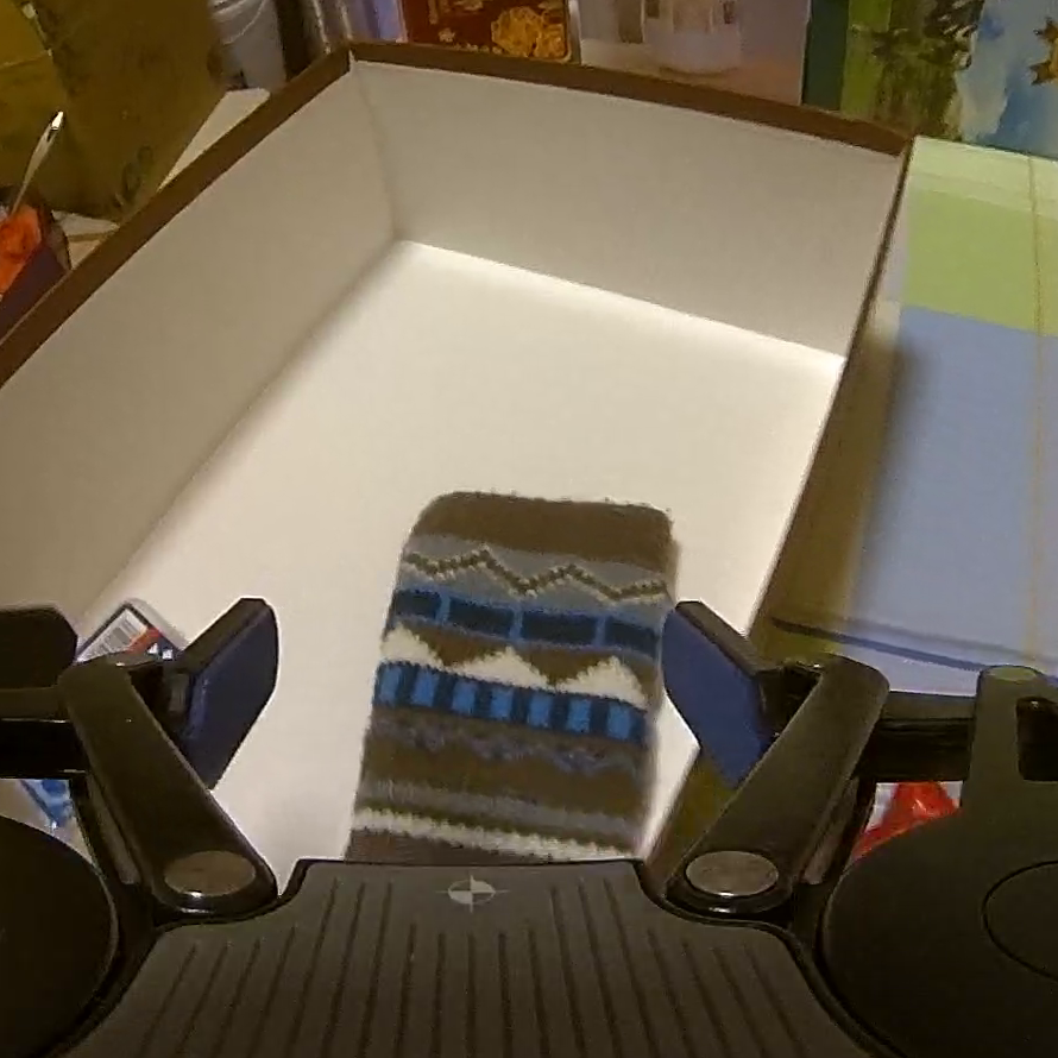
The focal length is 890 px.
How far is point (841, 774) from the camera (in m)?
0.070
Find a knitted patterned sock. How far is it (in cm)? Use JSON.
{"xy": [515, 690], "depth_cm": 26.2}
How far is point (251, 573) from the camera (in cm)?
33.2
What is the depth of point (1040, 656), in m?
0.259
